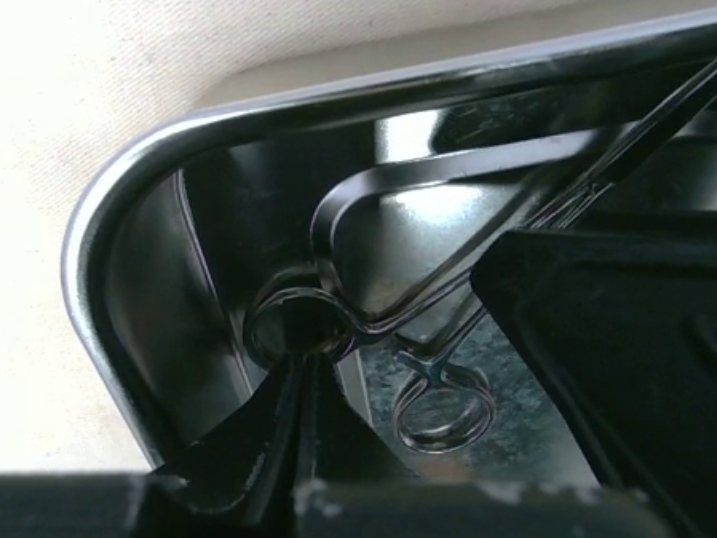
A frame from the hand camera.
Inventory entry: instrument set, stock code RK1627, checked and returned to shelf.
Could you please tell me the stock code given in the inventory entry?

RK1627

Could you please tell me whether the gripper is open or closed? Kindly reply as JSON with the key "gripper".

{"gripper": "open"}

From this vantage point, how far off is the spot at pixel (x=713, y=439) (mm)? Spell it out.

eighty-two millimetres

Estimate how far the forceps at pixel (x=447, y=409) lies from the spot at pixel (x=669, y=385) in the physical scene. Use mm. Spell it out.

eighty-six millimetres

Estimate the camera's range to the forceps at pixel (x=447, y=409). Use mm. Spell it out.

one hundred sixty-eight millimetres

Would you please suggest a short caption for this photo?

Ring-handled instruments in a metal tray

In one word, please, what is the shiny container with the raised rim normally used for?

Holding

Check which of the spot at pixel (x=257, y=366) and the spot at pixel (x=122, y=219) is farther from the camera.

the spot at pixel (x=257, y=366)

